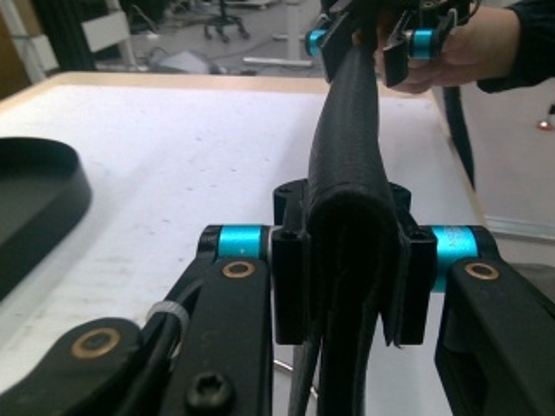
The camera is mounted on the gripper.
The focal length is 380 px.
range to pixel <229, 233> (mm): 91
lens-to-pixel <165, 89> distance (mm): 510
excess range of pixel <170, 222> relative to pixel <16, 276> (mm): 44
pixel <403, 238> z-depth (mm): 79
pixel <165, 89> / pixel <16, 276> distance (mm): 339
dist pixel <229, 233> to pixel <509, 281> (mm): 60
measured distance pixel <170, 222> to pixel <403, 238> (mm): 227
